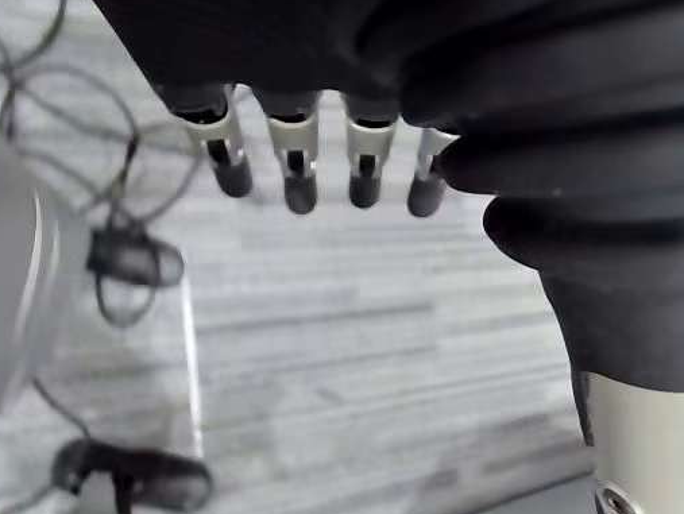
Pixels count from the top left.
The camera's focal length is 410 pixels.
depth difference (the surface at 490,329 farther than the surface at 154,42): 675 millimeters.
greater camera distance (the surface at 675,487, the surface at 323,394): The surface at 323,394.
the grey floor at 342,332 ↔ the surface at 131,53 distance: 591 millimeters.
